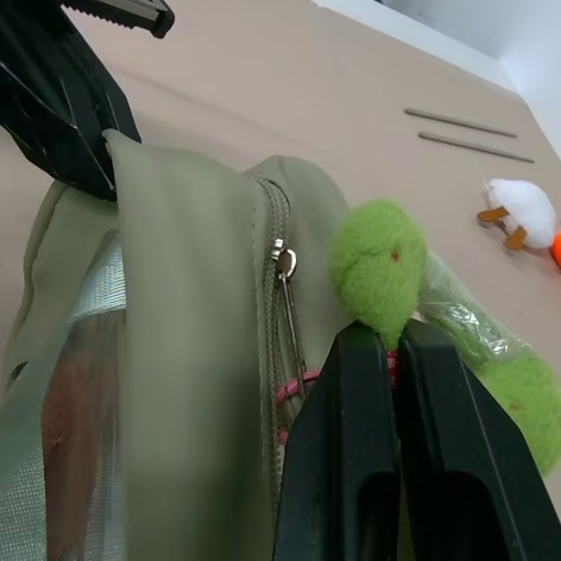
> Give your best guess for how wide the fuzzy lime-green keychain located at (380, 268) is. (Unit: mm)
That'd be about 19mm.
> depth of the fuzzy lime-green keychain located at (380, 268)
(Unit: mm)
It's roughly 89mm from the lens.
